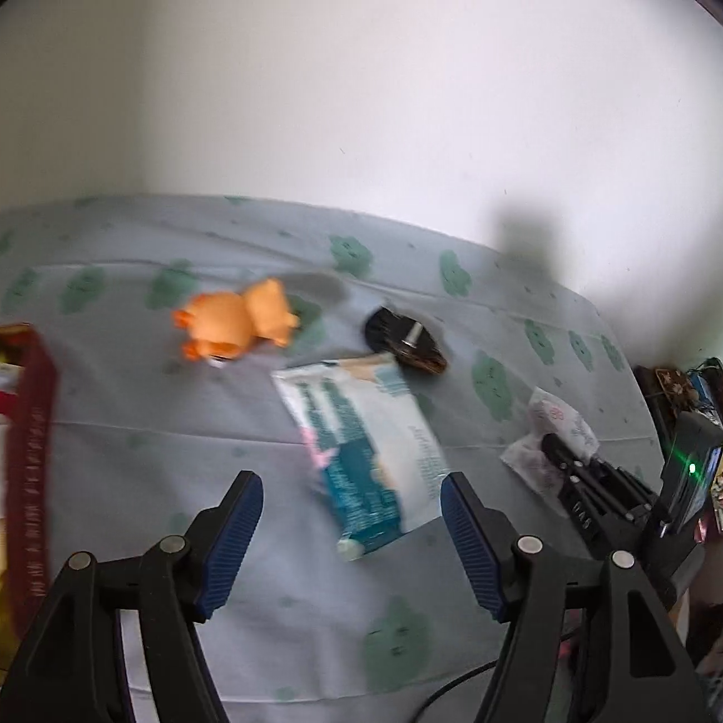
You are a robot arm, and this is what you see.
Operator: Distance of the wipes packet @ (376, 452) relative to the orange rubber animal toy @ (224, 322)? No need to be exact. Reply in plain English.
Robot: ~0.13m
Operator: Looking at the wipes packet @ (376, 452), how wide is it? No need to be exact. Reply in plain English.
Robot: The wipes packet @ (376, 452): about 0.08m.
